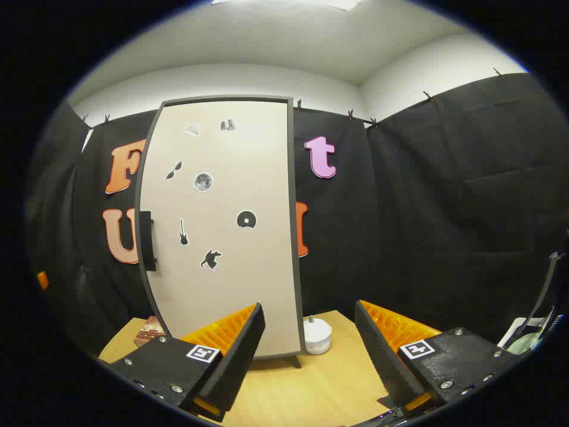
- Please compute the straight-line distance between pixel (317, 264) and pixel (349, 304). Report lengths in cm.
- About 37.5 cm.
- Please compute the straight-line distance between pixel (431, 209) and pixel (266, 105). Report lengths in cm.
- About 85.9 cm.
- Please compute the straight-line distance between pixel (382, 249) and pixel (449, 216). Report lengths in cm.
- About 48.6 cm.
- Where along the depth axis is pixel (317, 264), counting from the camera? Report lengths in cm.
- About 100.2 cm.
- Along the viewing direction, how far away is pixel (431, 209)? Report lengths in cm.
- About 71.7 cm.
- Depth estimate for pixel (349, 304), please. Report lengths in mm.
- About 995 mm.
